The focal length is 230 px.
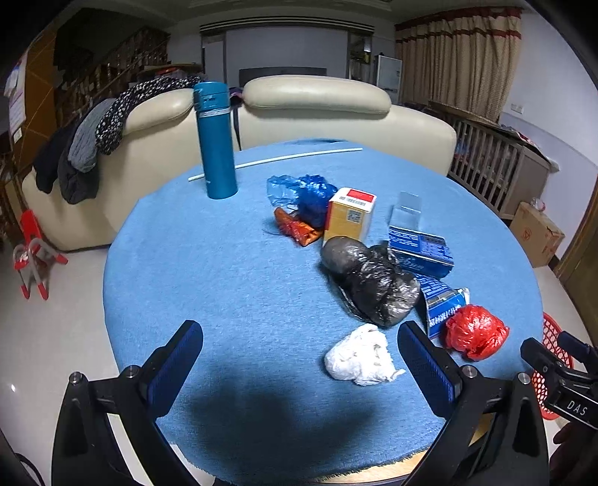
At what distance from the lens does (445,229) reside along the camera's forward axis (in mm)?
362

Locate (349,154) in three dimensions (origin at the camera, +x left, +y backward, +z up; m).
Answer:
(-0.159, -0.655, 0.316)

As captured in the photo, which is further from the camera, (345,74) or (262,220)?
(345,74)

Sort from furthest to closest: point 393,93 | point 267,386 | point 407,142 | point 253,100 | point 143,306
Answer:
point 393,93 → point 407,142 → point 253,100 → point 143,306 → point 267,386

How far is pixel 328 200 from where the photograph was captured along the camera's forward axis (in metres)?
0.26

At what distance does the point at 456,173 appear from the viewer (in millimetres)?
1853

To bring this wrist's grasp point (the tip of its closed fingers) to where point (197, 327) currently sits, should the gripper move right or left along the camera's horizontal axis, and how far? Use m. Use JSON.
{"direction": "left", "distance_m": 0.049}

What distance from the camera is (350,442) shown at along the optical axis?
133 millimetres

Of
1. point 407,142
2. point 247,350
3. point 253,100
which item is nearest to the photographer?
point 247,350

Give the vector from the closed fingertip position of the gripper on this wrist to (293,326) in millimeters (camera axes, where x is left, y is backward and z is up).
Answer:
(4, -89, -35)

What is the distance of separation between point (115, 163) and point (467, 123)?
2682mm

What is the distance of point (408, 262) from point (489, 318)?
0.401 ft

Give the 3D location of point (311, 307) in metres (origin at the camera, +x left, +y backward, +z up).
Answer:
(-0.014, -0.239, -0.054)

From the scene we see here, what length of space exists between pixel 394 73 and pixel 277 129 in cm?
434.5

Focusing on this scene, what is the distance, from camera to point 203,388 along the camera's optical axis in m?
0.16

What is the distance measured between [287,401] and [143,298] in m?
0.20

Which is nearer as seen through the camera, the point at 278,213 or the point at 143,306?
the point at 143,306

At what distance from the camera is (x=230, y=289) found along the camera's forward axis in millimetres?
252

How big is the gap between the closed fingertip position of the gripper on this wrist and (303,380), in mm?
86

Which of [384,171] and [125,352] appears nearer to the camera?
[125,352]

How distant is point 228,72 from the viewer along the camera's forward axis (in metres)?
3.18

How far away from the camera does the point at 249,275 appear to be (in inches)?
10.65

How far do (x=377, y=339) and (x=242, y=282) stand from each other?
16.3cm

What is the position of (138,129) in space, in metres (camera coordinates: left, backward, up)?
(0.606, -0.613, 0.479)

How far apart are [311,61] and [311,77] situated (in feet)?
13.37

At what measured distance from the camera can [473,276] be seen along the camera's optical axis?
10.77 inches

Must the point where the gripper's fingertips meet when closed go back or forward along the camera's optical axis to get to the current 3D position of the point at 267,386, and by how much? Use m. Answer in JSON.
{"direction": "forward", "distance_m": 0.041}
